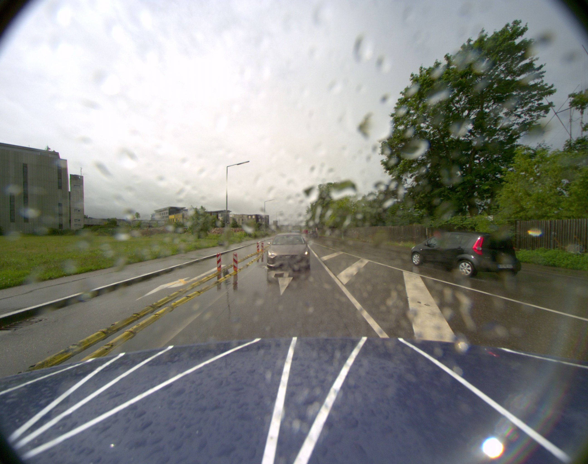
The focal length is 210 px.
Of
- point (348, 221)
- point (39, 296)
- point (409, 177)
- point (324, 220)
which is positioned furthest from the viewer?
point (324, 220)

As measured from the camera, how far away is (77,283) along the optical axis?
251 inches

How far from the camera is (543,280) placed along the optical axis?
5.60 metres

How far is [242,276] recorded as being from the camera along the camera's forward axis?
25.3ft

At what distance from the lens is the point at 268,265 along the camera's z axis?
26.6ft

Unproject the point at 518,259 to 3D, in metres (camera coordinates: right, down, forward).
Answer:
(6.23, 0.72, 5.77)

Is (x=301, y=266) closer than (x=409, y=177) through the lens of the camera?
Yes

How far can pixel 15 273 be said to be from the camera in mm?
6536

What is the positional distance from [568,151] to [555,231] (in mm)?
5084

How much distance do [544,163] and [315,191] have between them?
50821 mm

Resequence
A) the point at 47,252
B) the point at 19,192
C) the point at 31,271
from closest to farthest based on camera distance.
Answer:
the point at 31,271 → the point at 47,252 → the point at 19,192

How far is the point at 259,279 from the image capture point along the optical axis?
7368mm

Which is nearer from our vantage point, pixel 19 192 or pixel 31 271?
pixel 31 271

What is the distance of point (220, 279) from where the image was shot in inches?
303

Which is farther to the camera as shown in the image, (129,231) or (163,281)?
(129,231)

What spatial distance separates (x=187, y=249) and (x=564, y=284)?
18.8 meters

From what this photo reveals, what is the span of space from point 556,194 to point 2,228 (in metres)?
98.1

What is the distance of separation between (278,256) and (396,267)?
5634 millimetres

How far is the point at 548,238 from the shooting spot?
9.46 m

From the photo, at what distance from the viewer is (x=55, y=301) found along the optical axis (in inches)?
191

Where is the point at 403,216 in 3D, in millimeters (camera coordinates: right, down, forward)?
(35420, -5652, 67191)

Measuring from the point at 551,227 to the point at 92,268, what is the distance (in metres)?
19.7

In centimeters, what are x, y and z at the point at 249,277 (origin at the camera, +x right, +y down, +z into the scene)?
(-166, 160, 756)
